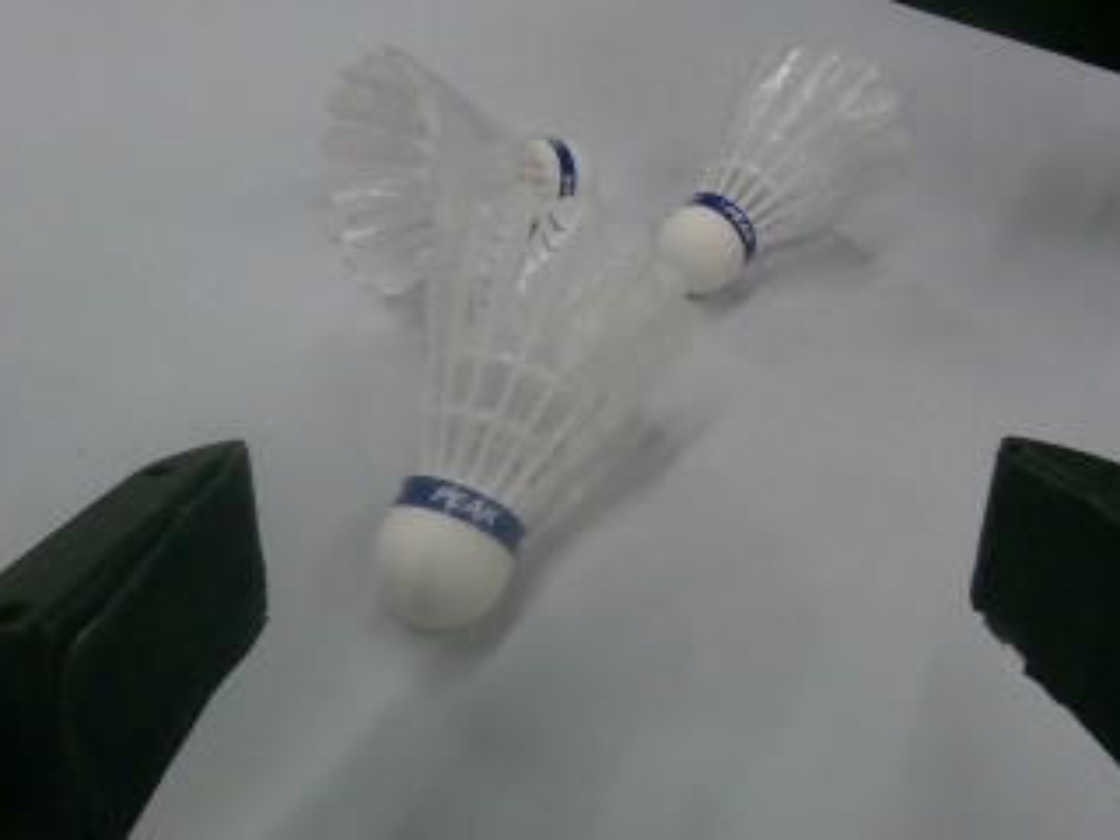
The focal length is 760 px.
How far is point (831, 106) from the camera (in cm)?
22.3
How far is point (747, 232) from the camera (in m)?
0.22
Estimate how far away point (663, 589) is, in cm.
16.1
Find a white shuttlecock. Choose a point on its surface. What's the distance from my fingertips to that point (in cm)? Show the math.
Where the fingertips would meet: at (605, 470), depth: about 11.4 cm
White shuttlecock: at (813, 145), depth: about 22.2 cm
Ahead = object depth - fingertip depth = 22.2 - 11.4 = 10.8 cm
Right of the fingertips: about 7.0 cm
Down from the fingertips: about -8.8 cm
Straight-line distance = sqrt(ahead^2 + right^2 + down^2) = sqrt(10.8^2 + 7.0^2 + (-8.8)^2) = 15.6 cm
